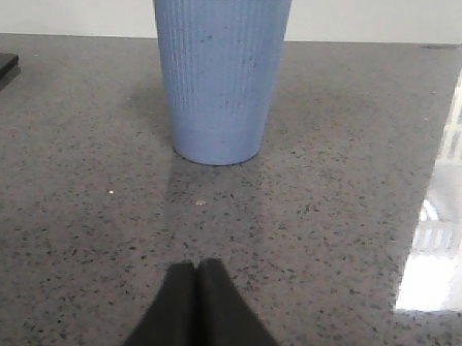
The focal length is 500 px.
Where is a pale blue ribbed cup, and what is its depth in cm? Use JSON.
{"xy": [220, 60], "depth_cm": 26.5}
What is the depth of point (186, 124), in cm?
29.6
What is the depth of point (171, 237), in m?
0.24
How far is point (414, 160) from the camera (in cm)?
32.1
